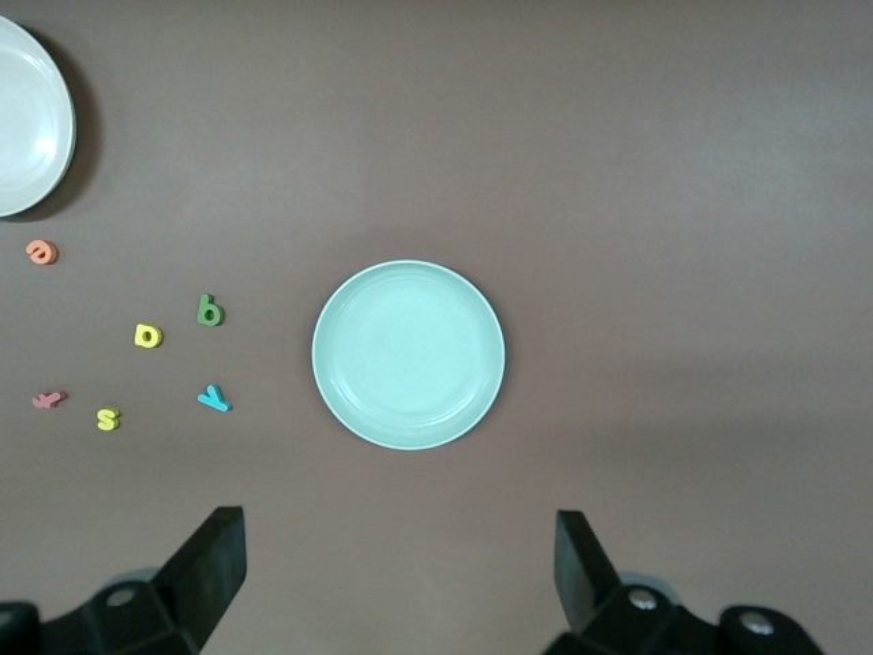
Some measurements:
Check the distance from my fingertips to the green plate @ <408, 355>.
0.401 meters.
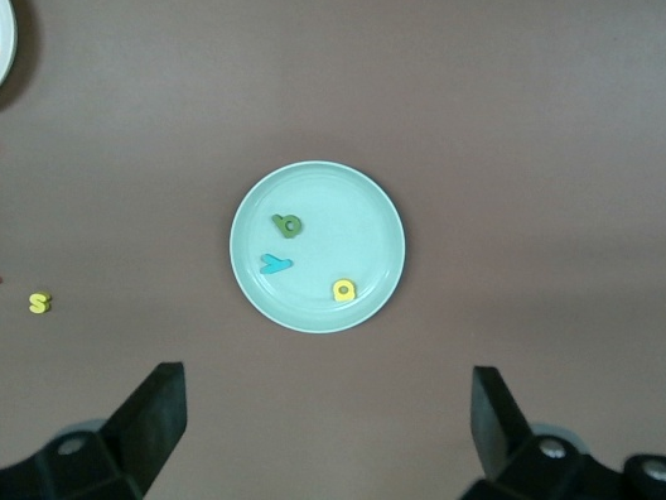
Check the distance from my fingertips to the pale mint-green plate @ <375, 216>.
0.401 meters.
